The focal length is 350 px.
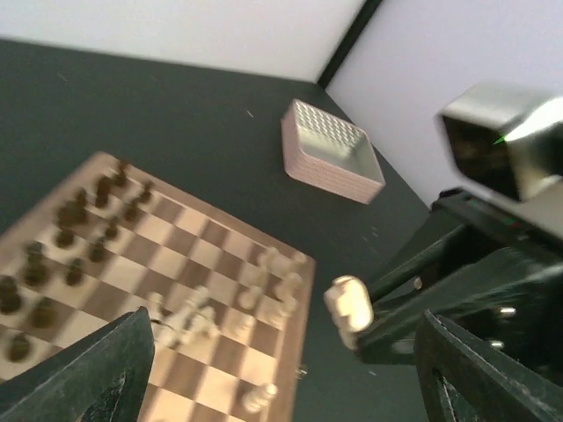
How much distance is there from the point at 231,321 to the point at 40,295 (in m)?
0.162

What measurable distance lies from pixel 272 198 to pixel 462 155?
373mm

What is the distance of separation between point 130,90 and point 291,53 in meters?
0.440

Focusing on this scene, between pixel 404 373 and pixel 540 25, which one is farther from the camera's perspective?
pixel 540 25

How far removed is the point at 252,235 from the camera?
41.7cm

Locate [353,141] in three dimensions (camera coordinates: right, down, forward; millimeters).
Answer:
(148, -151, 728)

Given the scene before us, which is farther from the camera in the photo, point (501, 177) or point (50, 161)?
point (50, 161)

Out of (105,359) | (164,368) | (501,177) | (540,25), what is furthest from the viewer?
(540,25)

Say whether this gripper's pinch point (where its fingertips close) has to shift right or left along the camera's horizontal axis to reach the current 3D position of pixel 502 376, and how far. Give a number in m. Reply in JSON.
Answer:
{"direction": "right", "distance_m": 0.038}

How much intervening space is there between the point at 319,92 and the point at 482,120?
78.1 centimetres

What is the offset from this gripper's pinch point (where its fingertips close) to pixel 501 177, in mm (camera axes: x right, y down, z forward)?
(91, -48, 47)

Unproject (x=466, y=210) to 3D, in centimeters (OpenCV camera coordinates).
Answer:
(9.6, -0.2, 17.8)

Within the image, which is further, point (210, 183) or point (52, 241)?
point (210, 183)

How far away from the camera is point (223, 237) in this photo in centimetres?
39.4

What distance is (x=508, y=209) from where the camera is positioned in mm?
176

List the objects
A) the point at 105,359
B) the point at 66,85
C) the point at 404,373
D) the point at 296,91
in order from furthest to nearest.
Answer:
the point at 296,91
the point at 66,85
the point at 404,373
the point at 105,359

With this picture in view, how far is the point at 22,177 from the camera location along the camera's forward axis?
0.354 metres

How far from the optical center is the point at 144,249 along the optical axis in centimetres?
33.9

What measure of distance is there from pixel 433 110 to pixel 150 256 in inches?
26.53

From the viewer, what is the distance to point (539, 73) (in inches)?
23.90

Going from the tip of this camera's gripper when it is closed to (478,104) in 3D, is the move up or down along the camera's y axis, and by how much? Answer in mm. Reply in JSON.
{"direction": "up", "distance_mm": 78}

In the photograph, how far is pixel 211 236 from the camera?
38.8 cm

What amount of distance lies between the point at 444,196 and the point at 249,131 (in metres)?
0.452

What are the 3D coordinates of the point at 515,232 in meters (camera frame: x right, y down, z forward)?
(0.108, 0.009, 0.159)

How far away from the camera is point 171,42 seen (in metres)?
0.648

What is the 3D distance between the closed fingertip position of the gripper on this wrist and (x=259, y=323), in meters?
0.265

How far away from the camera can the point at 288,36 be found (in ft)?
2.570
